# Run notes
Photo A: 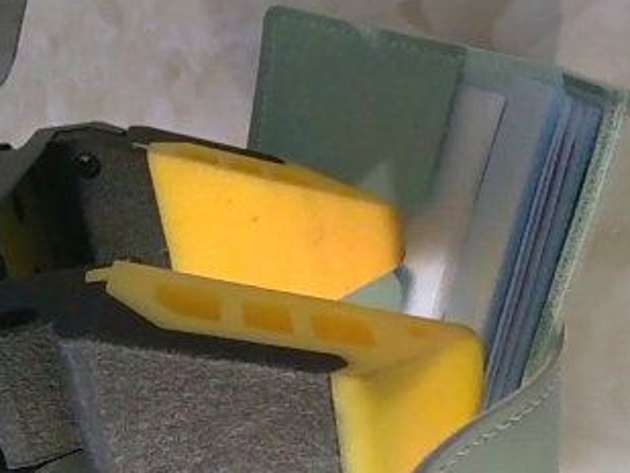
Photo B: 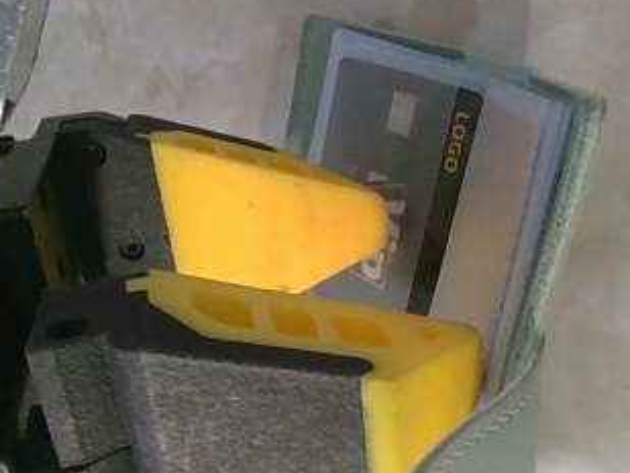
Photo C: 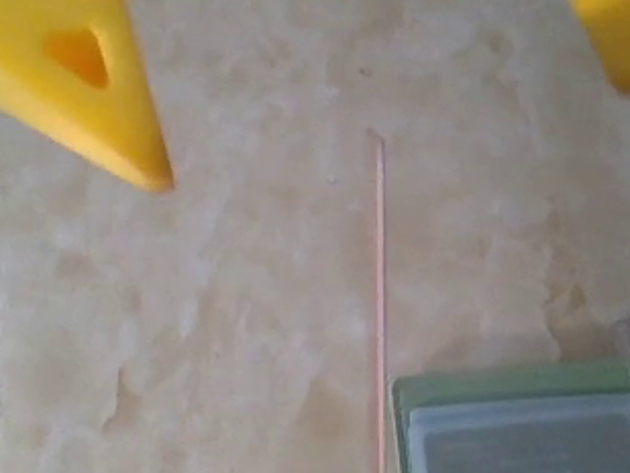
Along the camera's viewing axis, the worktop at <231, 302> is 336mm out.
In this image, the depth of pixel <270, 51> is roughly 383mm.
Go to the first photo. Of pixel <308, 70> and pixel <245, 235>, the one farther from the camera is pixel <308, 70>.
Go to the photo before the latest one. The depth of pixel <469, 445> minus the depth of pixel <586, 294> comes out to -83mm.
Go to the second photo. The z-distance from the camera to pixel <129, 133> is 196mm.
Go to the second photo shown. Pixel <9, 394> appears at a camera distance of 140mm.
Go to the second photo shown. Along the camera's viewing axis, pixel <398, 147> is 212mm out.
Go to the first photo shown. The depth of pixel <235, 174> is 185mm.
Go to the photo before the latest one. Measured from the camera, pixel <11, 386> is 142mm away.
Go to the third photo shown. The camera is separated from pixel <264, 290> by 339mm.
